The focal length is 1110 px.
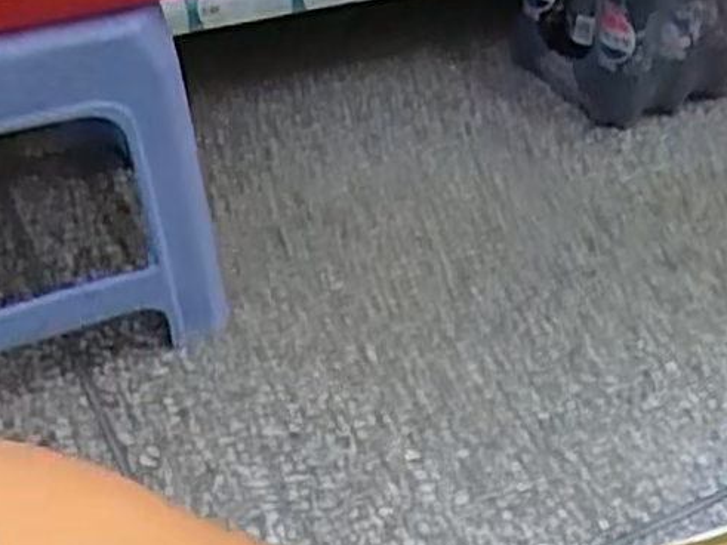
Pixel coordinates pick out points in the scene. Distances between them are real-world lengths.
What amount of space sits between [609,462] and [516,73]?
0.549 metres

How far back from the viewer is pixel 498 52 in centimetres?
125.0

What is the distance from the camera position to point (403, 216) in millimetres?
1049

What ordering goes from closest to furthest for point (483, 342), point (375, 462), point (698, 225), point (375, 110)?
point (375, 462) → point (483, 342) → point (698, 225) → point (375, 110)

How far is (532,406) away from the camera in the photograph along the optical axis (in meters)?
0.865

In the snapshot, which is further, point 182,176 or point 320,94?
point 320,94

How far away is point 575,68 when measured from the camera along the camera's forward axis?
1192mm

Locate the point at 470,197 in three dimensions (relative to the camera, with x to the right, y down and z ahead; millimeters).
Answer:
(102, -71, 1059)

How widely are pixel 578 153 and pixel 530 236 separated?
148 millimetres

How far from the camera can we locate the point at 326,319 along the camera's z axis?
3.060ft

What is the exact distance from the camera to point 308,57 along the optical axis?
1.217m

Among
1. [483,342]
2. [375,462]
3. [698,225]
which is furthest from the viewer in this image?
[698,225]

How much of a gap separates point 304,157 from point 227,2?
0.174 meters

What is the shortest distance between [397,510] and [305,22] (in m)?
0.570

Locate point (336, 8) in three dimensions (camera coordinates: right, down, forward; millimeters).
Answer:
(-29, -282, 1175)

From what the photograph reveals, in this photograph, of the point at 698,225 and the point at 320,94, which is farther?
the point at 320,94

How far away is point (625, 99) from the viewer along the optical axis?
46.88 inches

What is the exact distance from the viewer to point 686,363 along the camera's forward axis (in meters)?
0.913

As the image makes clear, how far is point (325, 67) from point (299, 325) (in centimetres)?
41.1

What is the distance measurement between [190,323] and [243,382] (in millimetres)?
77

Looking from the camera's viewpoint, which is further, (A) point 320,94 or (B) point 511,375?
(A) point 320,94

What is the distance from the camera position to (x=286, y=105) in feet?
3.865

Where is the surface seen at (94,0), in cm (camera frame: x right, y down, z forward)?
(-17.8, -18.0, 73.4)
